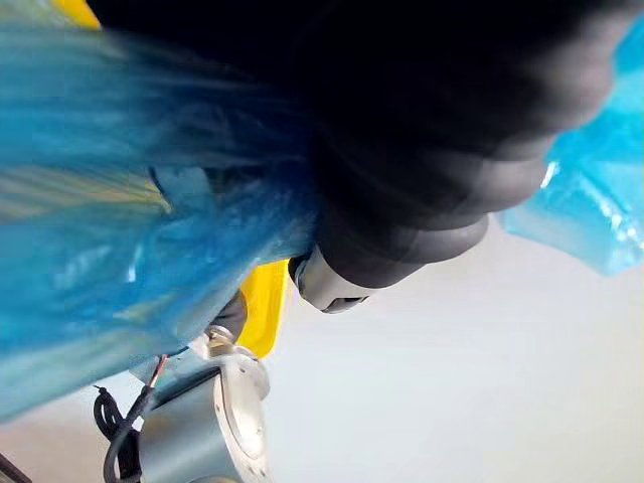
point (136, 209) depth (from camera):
8.2 cm
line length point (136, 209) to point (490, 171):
8.5 cm
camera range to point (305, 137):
8.1 cm
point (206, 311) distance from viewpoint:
10.4 cm
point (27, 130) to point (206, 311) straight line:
6.5 cm
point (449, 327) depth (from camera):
41.6 cm
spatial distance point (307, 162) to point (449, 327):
39.4 cm
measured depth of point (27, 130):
6.7 cm
